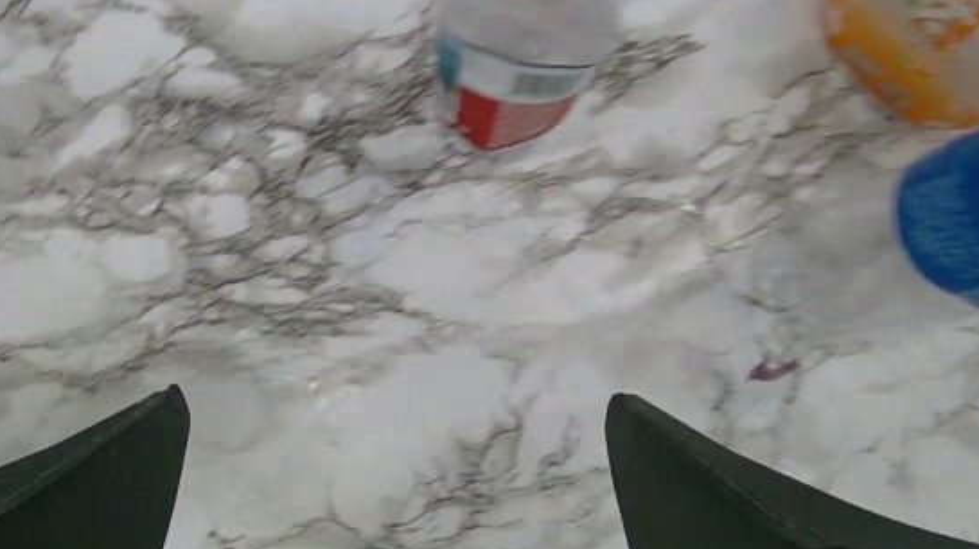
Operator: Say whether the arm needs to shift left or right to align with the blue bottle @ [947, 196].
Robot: right
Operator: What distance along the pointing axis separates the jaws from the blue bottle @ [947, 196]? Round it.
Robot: ~4 inches
